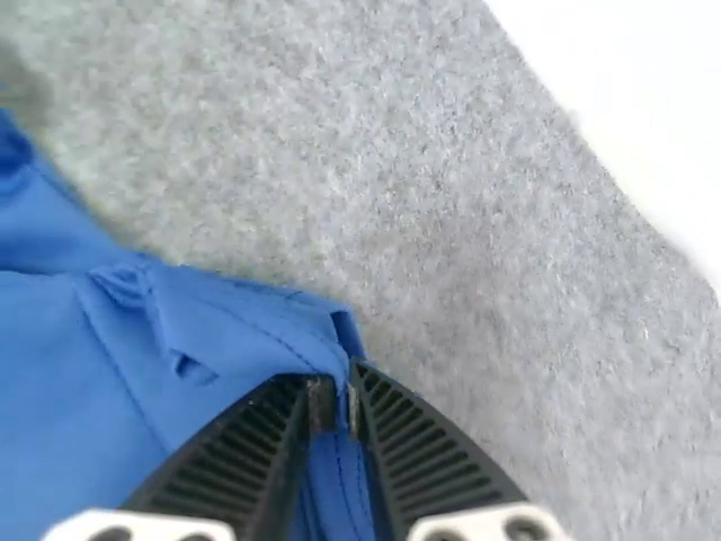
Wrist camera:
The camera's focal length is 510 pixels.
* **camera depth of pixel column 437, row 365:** 6.8 inches.
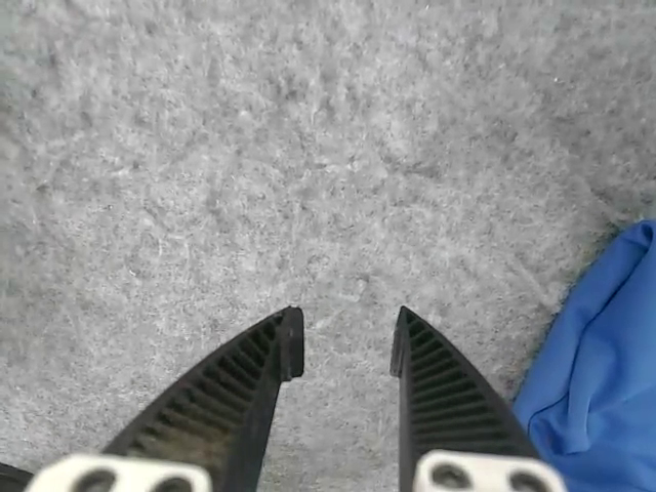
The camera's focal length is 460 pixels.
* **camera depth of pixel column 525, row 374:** 9.5 inches.
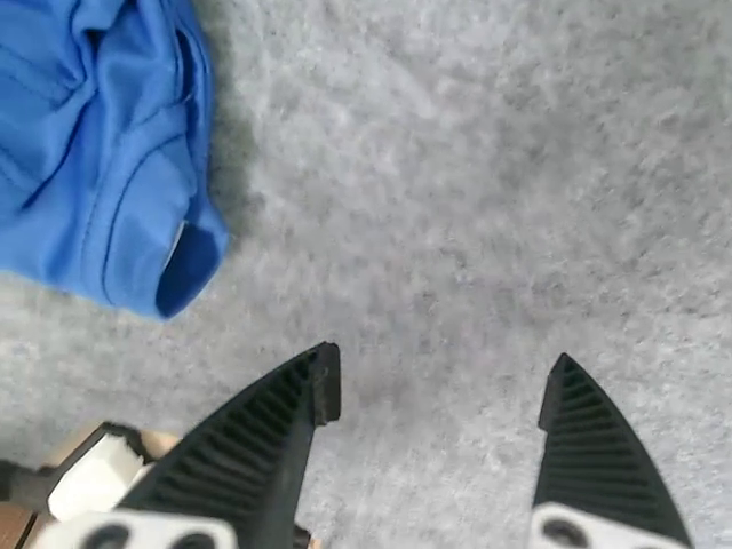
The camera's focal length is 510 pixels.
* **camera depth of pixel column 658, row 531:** 3.0 inches.
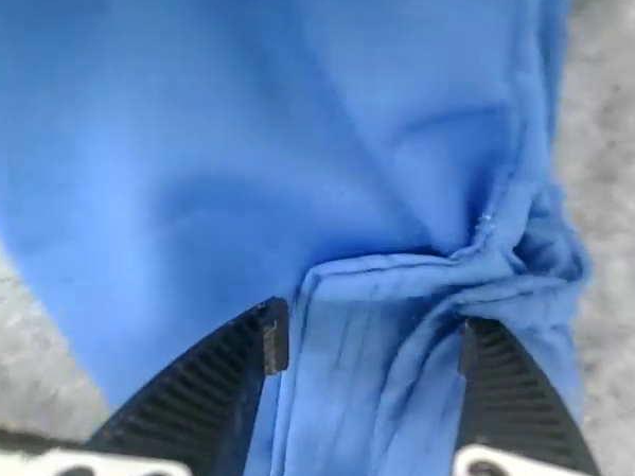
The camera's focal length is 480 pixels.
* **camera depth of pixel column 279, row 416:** 5.3 inches.
